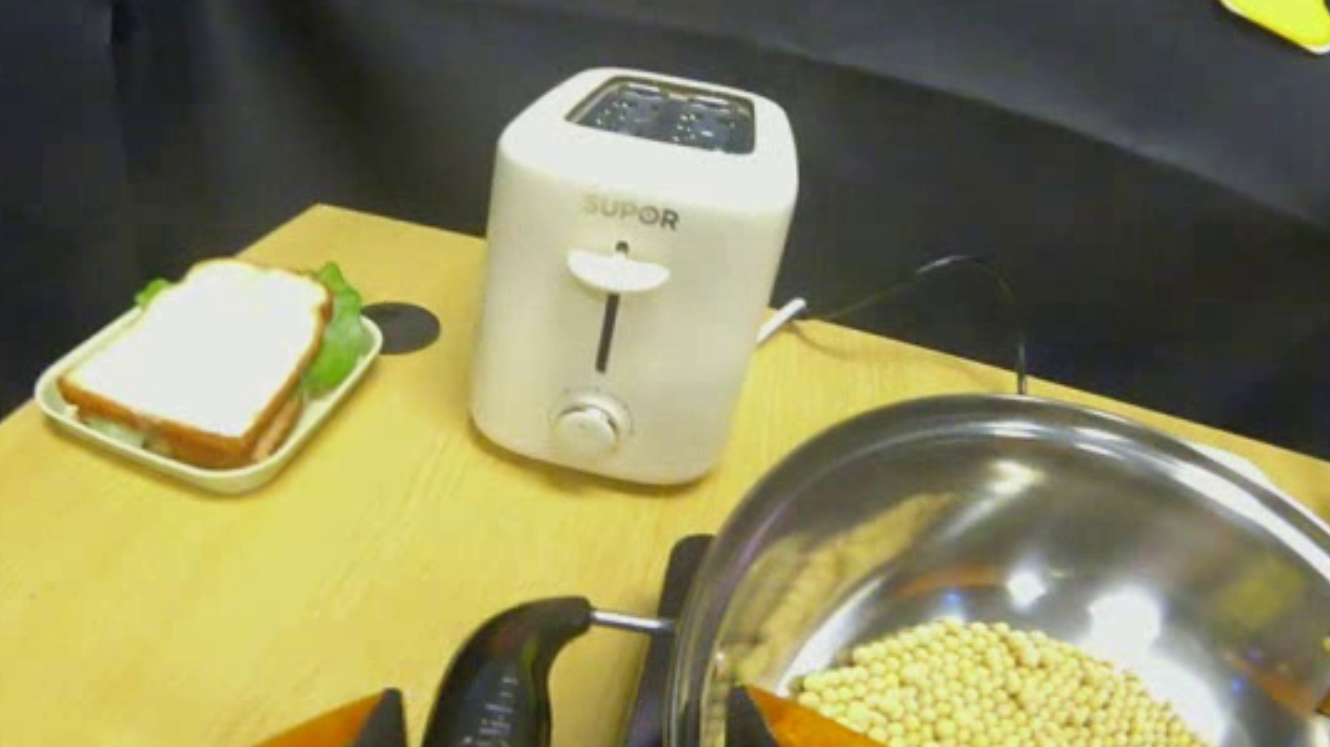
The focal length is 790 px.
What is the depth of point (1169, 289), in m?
0.537
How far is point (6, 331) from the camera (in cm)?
55.6
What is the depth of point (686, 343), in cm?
30.6
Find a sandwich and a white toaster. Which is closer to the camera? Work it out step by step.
Sandwich: at (194, 371), depth ~ 31.5 cm
White toaster: at (648, 160), depth ~ 28.0 cm
Comparison: 28.0 < 31.5
Closer: white toaster
